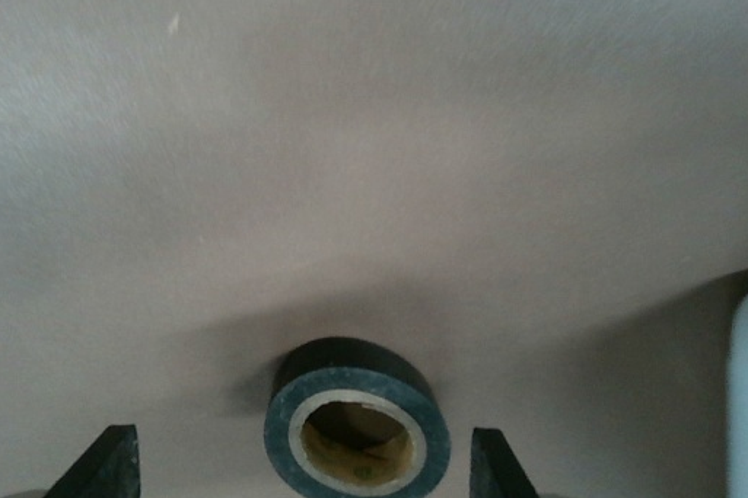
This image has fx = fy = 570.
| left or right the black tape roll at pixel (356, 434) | Right. |
